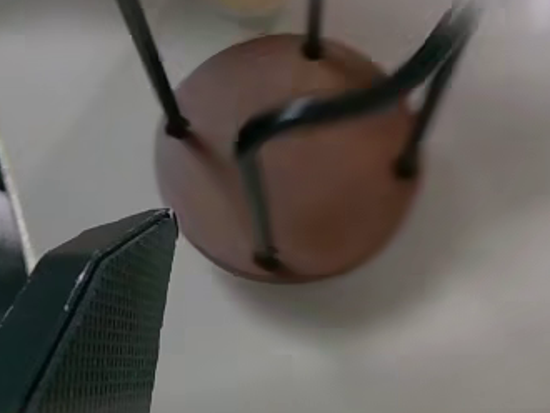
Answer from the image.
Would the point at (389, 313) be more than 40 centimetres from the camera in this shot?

No.

